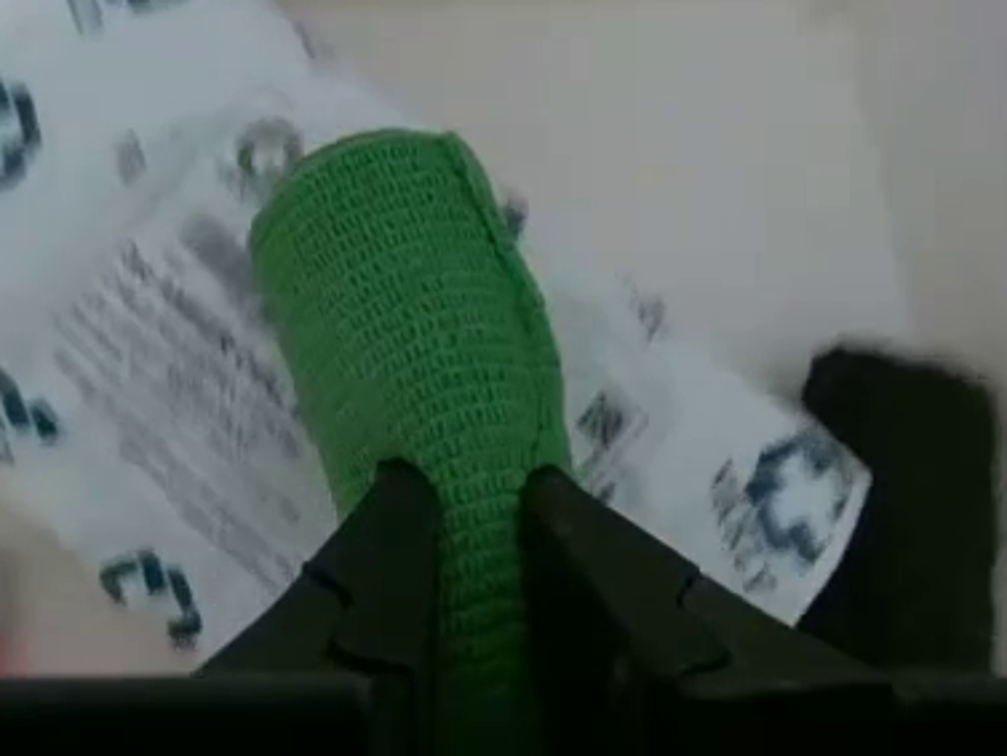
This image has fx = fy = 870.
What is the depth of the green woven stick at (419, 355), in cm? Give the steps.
Physical size ≈ 7.8 cm
Opposite edges: (352, 141), (539, 732)
Apparent size = √((539 - 352)² + (732 - 141)²) = 620 px
Depth = focal length × physical size / apparent size = 870 × 7.8 / 620 = 10.9 cm
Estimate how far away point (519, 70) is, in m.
0.221
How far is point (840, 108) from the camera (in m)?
0.226
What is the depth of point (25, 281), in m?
0.148
